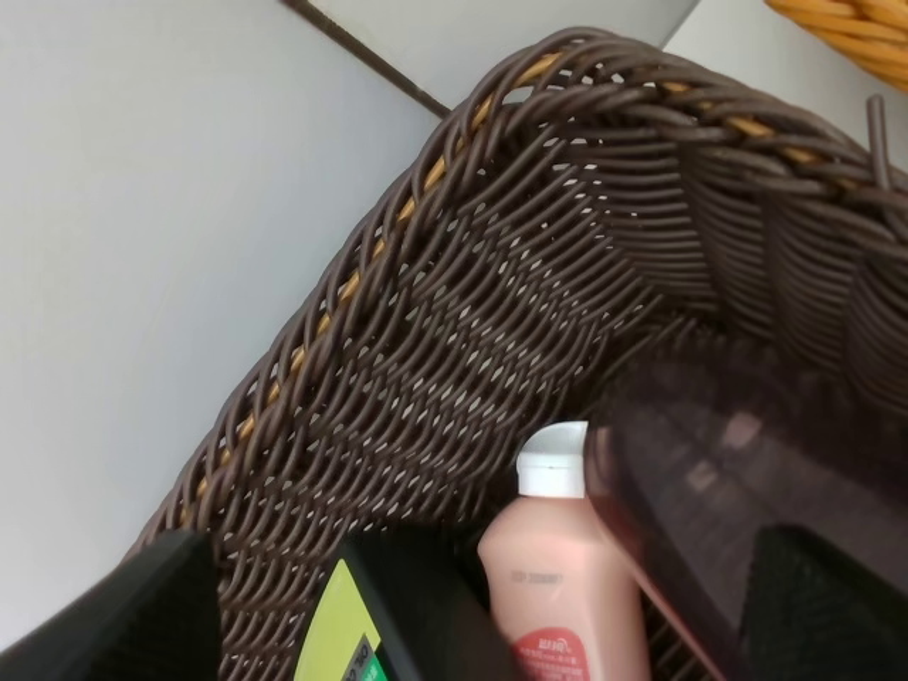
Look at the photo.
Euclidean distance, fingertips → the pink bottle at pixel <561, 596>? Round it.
11 cm
